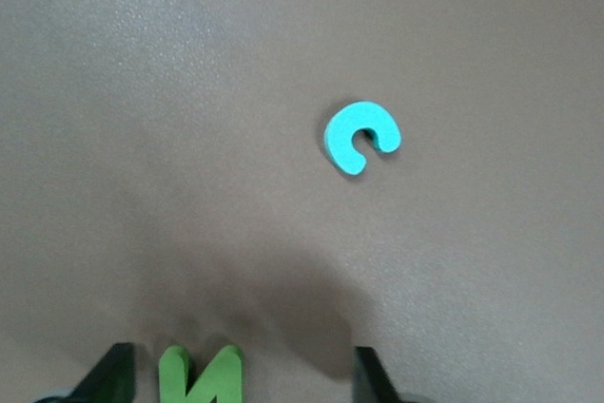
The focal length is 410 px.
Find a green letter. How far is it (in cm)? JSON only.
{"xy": [183, 400], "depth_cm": 15.0}
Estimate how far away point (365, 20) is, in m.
0.145
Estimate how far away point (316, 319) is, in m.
0.155
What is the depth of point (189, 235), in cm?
15.1
